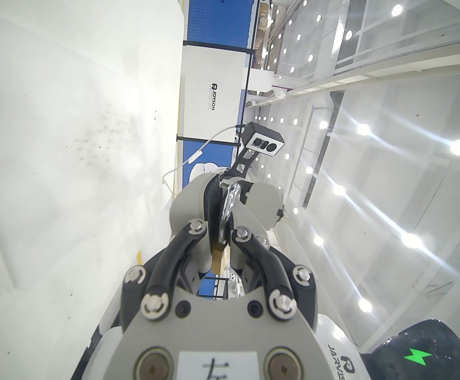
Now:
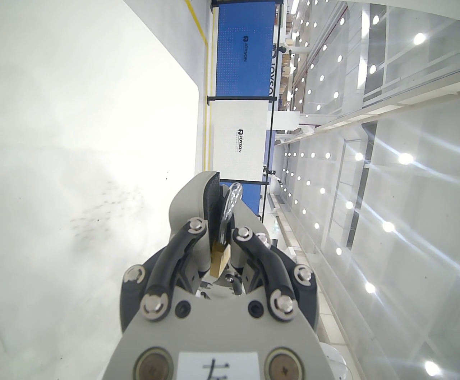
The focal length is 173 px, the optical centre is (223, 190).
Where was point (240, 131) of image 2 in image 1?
[214, 85]
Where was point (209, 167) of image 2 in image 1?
[179, 123]
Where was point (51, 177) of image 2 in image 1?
[53, 79]
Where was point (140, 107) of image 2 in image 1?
[136, 20]
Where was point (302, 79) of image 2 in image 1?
[279, 35]
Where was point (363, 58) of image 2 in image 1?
[341, 22]
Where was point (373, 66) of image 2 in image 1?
[349, 32]
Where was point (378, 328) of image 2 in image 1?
[322, 272]
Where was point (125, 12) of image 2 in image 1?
out of view
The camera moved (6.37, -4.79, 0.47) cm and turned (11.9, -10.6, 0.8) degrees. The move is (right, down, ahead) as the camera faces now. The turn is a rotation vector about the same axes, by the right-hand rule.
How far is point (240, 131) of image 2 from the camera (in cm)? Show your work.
Same point in image 1: (214, 85)
Lens distortion: small
Without the rotation = (214, 85) rotated by (-11.9, 10.6, -0.8) degrees = (244, 129)
Shift in x = 244 - 240 = 4 px, too small to triangulate
Depth ≈ 293.4 cm
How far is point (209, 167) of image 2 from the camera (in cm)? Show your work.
Same point in image 1: (179, 123)
Lens distortion: small
Without the rotation = (179, 123) rotated by (-11.9, 10.6, -0.8) degrees = (213, 163)
Shift in x = 213 - 209 = 4 px, too small to triangulate
Depth ≈ 325.7 cm
